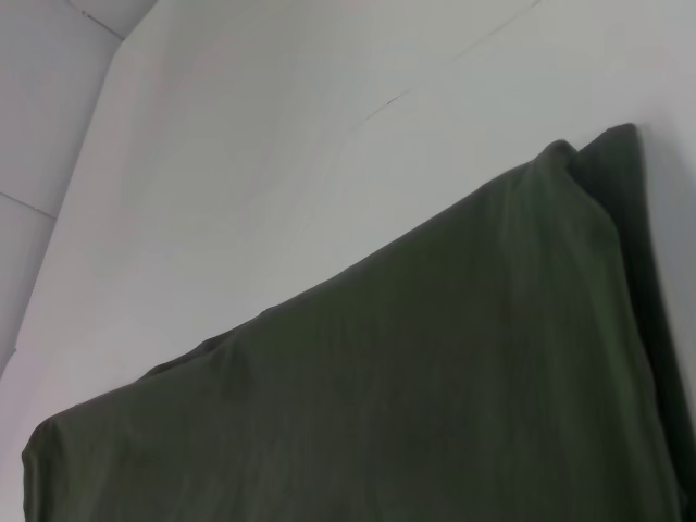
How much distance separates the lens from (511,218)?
30.1 cm

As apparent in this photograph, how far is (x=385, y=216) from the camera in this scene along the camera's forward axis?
1.273ft

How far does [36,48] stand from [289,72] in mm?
720

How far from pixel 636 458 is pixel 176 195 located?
1.787 feet

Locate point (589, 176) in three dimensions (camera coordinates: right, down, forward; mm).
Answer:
(99, -36, 279)

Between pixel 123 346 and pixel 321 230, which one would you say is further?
pixel 123 346

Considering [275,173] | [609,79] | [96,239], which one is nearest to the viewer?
[609,79]

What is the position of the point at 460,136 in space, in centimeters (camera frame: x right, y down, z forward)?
(5.9, -7.0, 36.6)

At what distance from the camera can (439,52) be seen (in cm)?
41.7

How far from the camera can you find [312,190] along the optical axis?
18.37 inches

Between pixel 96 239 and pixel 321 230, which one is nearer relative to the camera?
pixel 321 230

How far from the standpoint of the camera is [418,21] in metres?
0.45

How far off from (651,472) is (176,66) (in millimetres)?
802

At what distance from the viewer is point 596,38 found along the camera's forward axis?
1.047ft

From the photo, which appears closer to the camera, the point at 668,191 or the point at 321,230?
the point at 668,191

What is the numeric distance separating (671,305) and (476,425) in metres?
0.09

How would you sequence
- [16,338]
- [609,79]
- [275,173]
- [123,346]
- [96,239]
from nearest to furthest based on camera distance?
[609,79], [275,173], [123,346], [96,239], [16,338]

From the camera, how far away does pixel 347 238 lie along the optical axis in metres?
0.41

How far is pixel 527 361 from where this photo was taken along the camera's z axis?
26.3 centimetres

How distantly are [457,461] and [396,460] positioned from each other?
0.110 feet

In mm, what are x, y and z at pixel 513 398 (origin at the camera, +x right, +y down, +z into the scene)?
(63, 53, 260)

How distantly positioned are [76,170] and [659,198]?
0.98 m

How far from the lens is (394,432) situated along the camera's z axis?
29.7 centimetres
